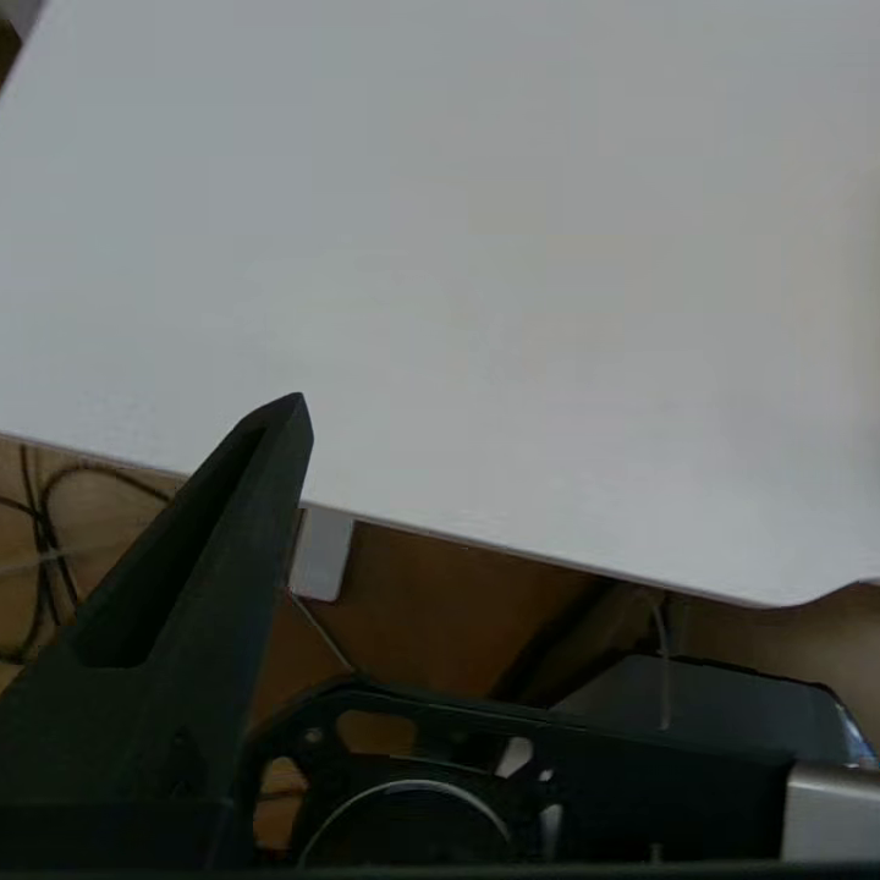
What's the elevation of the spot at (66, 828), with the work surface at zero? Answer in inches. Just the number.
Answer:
10.7
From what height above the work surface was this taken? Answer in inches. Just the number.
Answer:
13.4
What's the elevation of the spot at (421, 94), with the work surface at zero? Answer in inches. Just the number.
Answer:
0.0
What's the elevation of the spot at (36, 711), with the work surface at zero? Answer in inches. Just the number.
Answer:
10.3
